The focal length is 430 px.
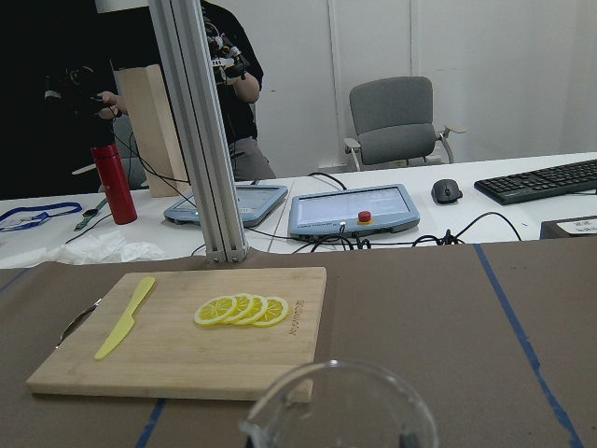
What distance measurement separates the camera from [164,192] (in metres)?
1.39

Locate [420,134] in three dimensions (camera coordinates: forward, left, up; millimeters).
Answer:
(2260, -631, 459)

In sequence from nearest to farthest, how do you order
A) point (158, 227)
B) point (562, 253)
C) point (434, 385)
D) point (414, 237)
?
point (434, 385), point (562, 253), point (414, 237), point (158, 227)

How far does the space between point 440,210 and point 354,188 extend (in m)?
0.27

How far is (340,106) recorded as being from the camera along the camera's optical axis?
2.49 m

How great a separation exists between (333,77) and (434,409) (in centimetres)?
224.2

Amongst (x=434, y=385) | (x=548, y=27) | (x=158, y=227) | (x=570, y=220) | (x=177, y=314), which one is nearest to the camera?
(x=434, y=385)

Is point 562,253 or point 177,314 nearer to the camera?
point 177,314

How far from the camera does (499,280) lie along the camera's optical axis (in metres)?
0.59

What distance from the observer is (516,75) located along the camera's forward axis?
234.9cm

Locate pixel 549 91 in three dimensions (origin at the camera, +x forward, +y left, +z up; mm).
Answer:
(2366, -1376, 724)

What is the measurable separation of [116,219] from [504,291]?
1.03m

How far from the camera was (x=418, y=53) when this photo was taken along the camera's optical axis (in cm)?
233.7

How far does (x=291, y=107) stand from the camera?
8.267ft

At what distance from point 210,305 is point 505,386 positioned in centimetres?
36.2

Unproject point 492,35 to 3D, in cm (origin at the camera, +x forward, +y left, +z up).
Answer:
(227.3, -101.6, 98.6)

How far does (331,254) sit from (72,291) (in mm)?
429

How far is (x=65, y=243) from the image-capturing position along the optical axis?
1.15m

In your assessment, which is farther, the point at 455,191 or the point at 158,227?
the point at 158,227

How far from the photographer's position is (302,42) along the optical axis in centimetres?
235.9

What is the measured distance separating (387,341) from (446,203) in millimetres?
648

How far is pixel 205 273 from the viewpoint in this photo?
668 mm

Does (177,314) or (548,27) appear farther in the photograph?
(548,27)
